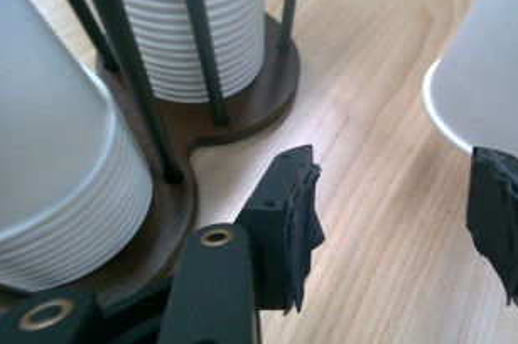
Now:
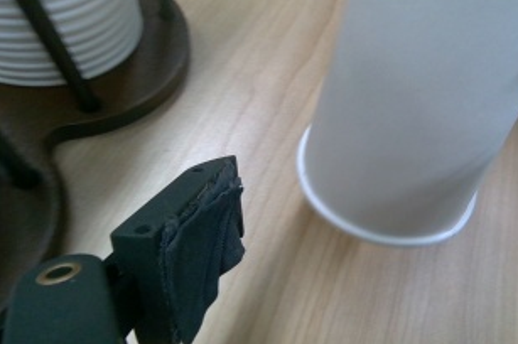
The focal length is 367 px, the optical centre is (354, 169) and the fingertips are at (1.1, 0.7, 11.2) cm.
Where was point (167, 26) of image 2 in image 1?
[283, 57]
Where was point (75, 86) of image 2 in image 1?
[214, 103]
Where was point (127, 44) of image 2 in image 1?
[253, 71]
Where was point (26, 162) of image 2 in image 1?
[177, 162]
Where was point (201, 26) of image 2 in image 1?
[308, 57]
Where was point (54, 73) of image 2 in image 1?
[202, 92]
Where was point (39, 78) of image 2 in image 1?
[190, 96]
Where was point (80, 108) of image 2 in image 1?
[214, 122]
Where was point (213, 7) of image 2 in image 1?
[318, 42]
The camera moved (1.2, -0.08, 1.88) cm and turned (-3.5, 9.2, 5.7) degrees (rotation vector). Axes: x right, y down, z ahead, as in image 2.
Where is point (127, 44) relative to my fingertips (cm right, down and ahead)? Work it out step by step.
Same point in image 1: (253, 71)
Lens distortion: small
With the camera's turn undone = (253, 71) rotated by (3.5, -9.2, -5.7) degrees = (172, 54)
Shift in x = 172 − 127 = 45 px
Pixels from centre = 172 − 354 = -182 px
Depth = (focal length × move right − pixels from centre × move ahead) ÷ shift = (367 × 1.2 − (-182) × 1.88) ÷ 45 = (440.4 − (-342.16)) ÷ 45 = 782.56 ÷ 45 = 17.4 cm
Right of the camera ≈ -10.9 cm
Down from the camera ≈ -6.0 cm
Offset = (right, down, depth) − fingertips = (-10.9, -6.0, 17.4) − (1.1, 0.7, 11.2) = (-12.0, -6.7, 6.2) cm
Between the fingers? no
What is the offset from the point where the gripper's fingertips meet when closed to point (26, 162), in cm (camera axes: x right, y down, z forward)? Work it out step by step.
Same point in image 1: (177, 162)
Lens distortion: small
With the camera's turn undone = (177, 162) rotated by (3.5, -9.2, -5.7) degrees = (96, 160)
Shift in x = 96 − 26 = 70 px
Pixels from centre = 96 − 354 = -258 px
Depth = (focal length × move right − pixels from centre × move ahead) ÷ shift = (367 × 1.2 − (-258) × 1.88) ÷ 70 = (440.4 − (-485.04)) ÷ 70 = 925.44 ÷ 70 = 13.2 cm
Right of the camera ≈ -12.0 cm
Down from the camera ≈ -0.2 cm
Offset = (right, down, depth) − fingertips = (-12.0, -0.2, 13.2) − (1.1, 0.7, 11.2) = (-13.1, -0.9, 2.0) cm
Between the fingers? no
